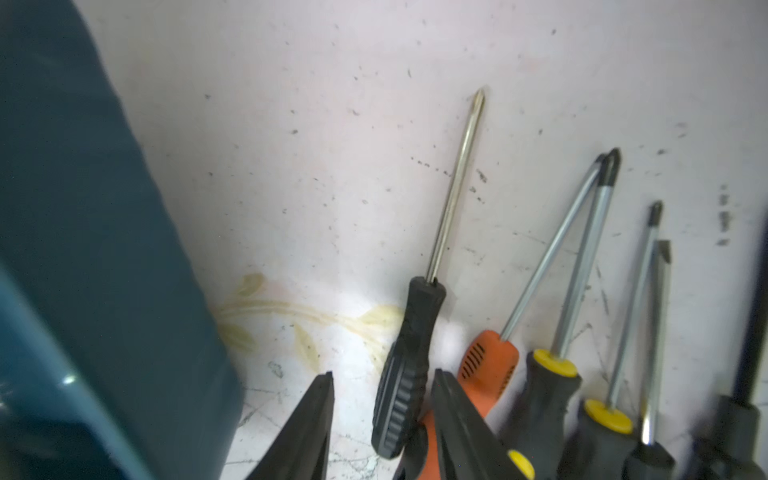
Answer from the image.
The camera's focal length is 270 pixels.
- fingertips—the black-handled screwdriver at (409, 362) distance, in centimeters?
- 1.8 centimetres
